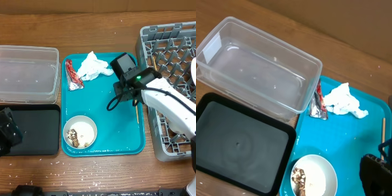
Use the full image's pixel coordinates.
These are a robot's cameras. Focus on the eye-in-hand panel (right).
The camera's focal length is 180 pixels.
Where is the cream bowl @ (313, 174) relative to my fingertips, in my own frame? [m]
0.10 metres to the right, then 0.31 metres down, then 0.26 metres forward

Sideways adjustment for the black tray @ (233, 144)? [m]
0.11 metres to the left

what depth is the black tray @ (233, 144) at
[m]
around 0.47 metres

